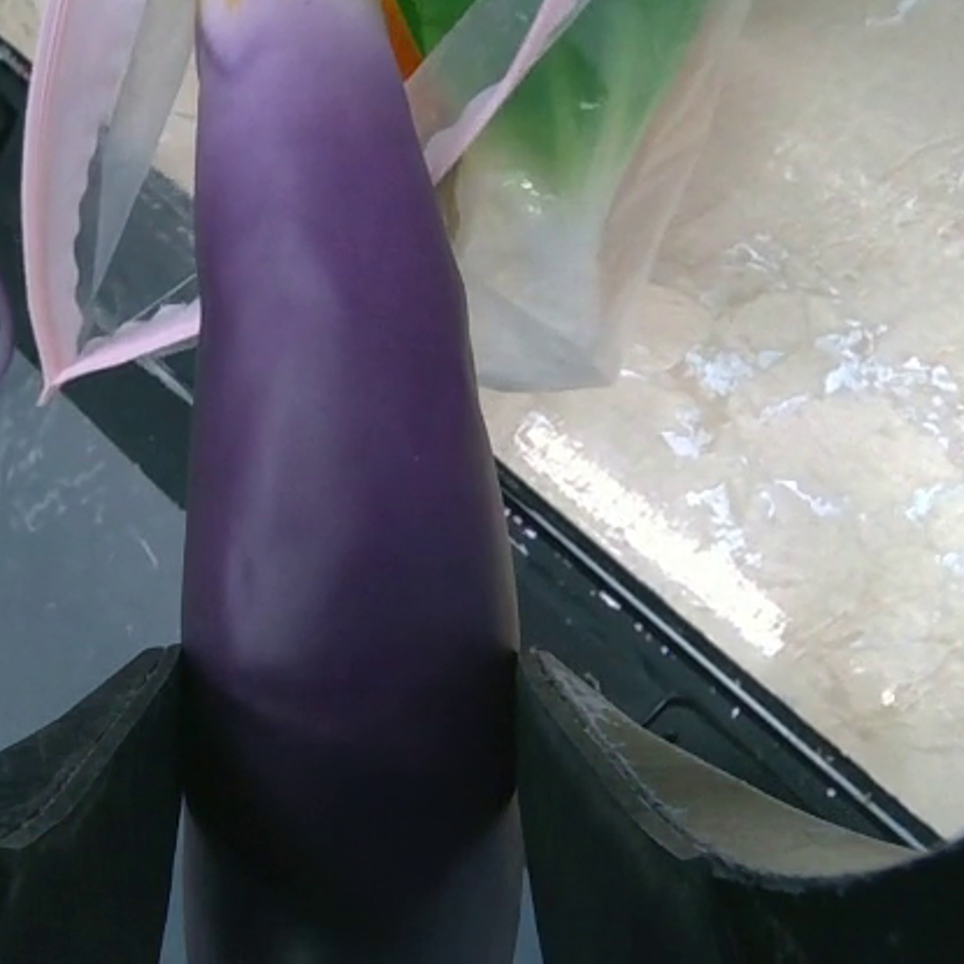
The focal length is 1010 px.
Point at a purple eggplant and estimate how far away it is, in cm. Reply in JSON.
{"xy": [347, 605], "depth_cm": 13.0}
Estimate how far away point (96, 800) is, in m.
0.085
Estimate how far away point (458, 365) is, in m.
0.144
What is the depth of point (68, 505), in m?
0.522
